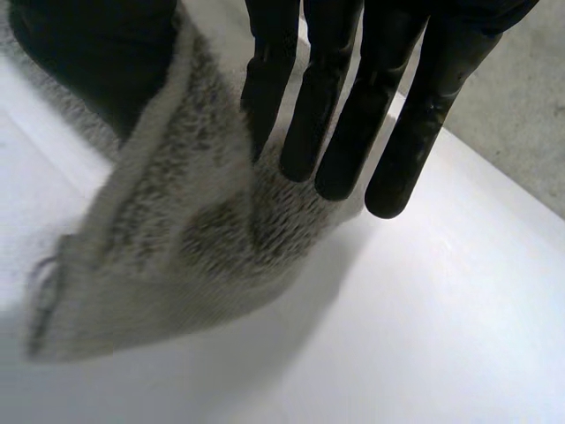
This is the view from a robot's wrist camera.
Operator: How far from the camera would you say the spot at 441,339 is? Give it in centimeters. Roughly is fine.
Robot: 27 cm
Operator: In this picture, how far from the camera is the spot at 45,402? Give it in centimeters. Roughly is fine.
Robot: 16 cm
Operator: what depth is the spot at 196,374 at
Give it in centimeters. Roughly is fine.
Robot: 19 cm
Operator: Of the two, the spot at 172,381 and the spot at 390,226, which one is farther back?
Robot: The spot at 390,226
Operator: depth of the spot at 119,407
Give it in centimeters. Roughly is fine.
Robot: 17 cm
Operator: Looking at this photo, what's the depth of the spot at 481,193? Give it in centimeters. Roughly is fine.
Robot: 43 cm
